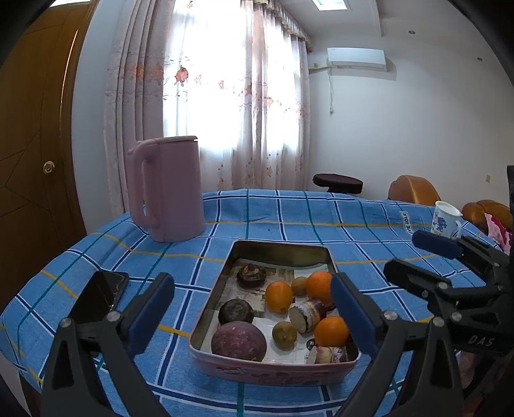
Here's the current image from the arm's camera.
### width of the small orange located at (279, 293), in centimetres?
3.4

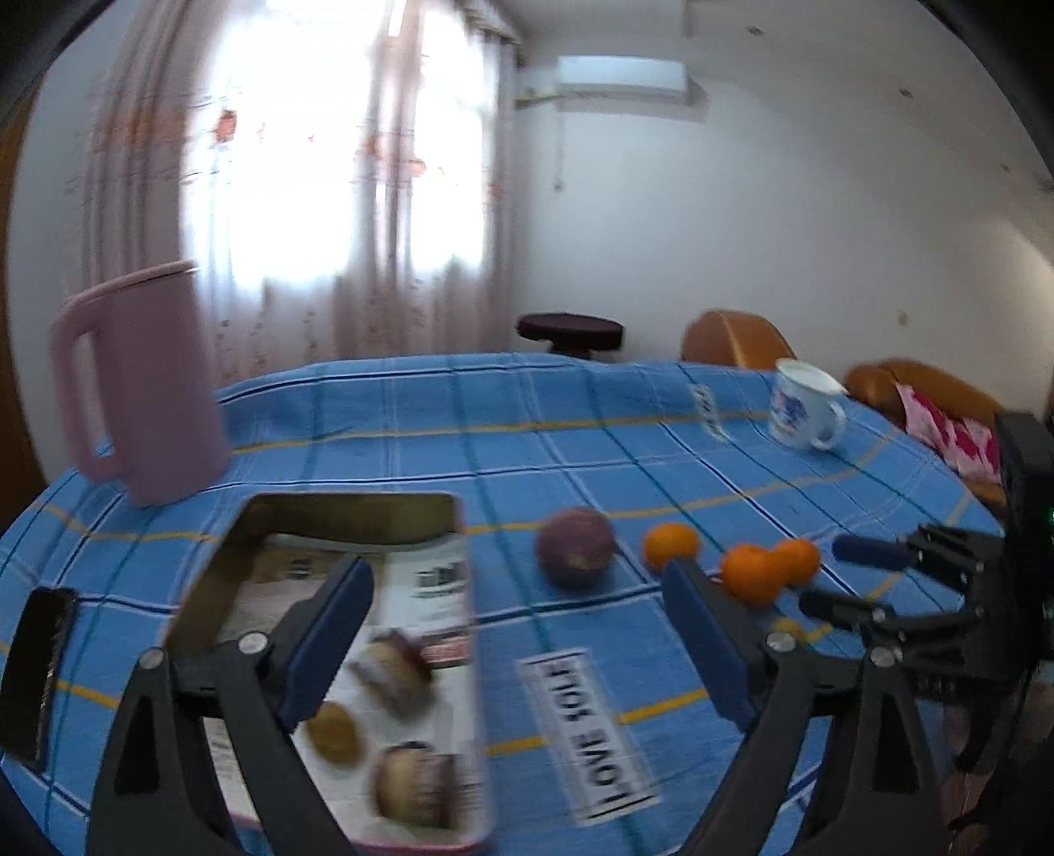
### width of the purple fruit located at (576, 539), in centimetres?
4.6

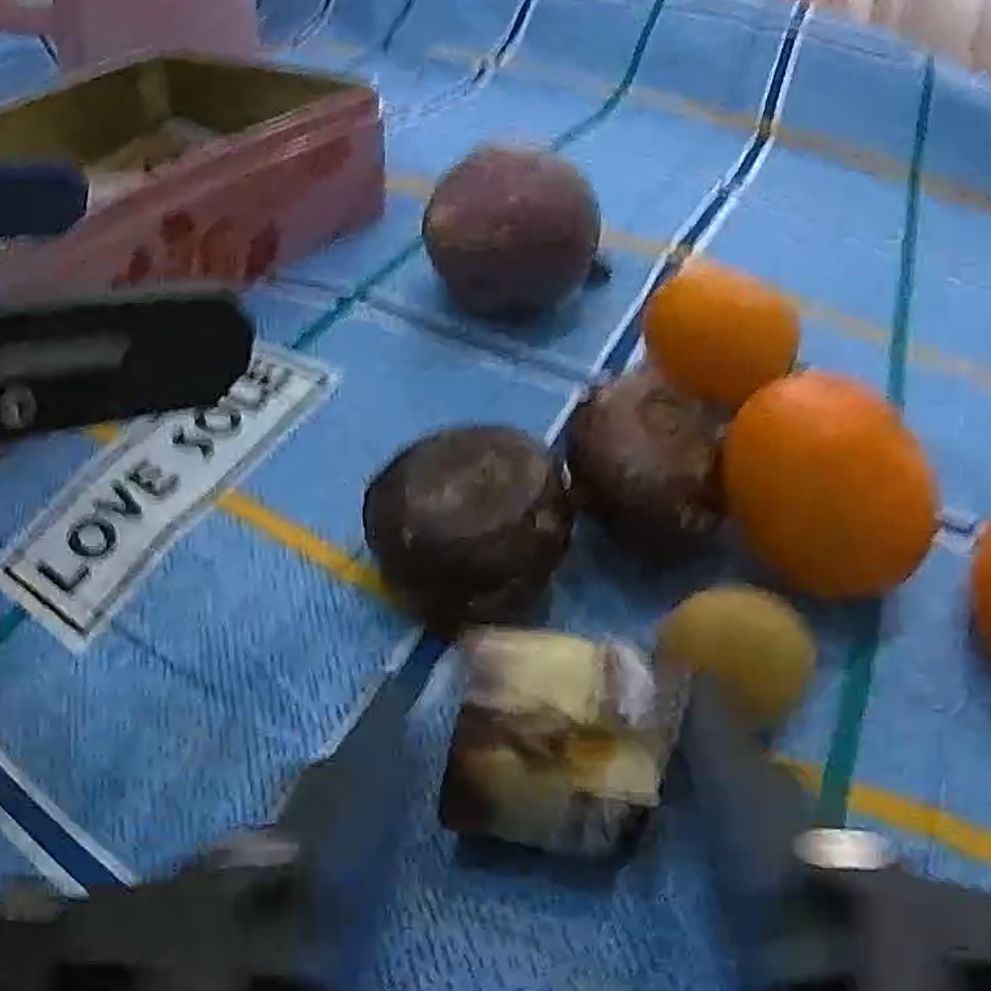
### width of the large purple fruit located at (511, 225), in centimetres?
4.7

